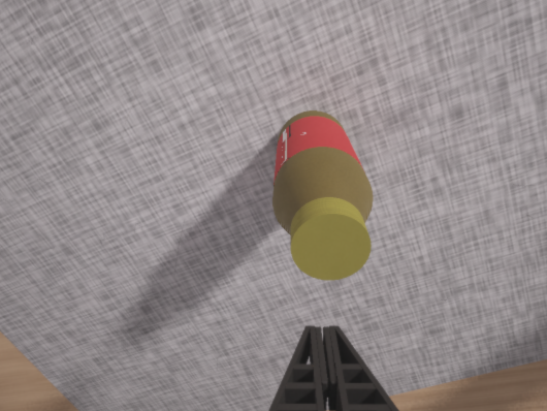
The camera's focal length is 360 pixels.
Depth reading at the bottle seen at <322, 196>? Answer in centimetres.
Answer: 14.5 cm
Give me the depth of the spot at <66, 410>. Answer in centimetres.
Answer: 39.3 cm
Let me know the depth of the spot at <213, 380>. Answer in centimetres.
Answer: 36.0 cm
Judging from the image, how far is the bottle seen at <322, 196> from the spot at <228, 12>? Answer in centimetres.
Answer: 13.5 cm
Determine whether the spot at <285, 302> or the spot at <228, 12> is closer to the camera.
Answer: the spot at <228, 12>
Guess how far the spot at <356, 19> is from the lens. Answer in centimetres.
Answer: 20.7 cm
